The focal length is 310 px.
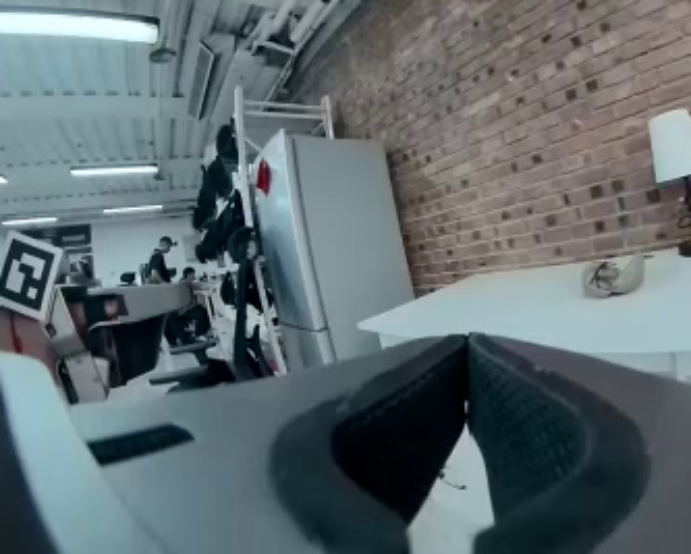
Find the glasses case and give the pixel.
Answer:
(615,274)

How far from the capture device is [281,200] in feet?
4.479

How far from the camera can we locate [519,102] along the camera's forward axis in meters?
0.877

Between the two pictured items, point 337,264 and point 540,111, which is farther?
point 337,264

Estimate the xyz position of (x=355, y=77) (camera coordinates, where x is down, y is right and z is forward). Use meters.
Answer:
(-1.196, -0.010, 1.713)

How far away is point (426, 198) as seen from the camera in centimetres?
143.8

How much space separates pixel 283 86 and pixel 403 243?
1979 mm

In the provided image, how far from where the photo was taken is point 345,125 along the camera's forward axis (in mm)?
1910

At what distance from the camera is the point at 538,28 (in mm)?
710

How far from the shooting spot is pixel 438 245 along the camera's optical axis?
1444mm

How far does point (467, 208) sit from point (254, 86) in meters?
2.310

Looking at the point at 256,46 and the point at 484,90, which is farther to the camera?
the point at 256,46

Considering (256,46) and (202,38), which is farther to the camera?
(202,38)

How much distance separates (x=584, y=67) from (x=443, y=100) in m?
0.656

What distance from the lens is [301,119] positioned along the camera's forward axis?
1.911 meters

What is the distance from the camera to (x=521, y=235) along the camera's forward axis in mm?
1041

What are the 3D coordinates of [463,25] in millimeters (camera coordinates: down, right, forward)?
(-1045, 426, 972)

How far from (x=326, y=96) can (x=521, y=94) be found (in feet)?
4.613
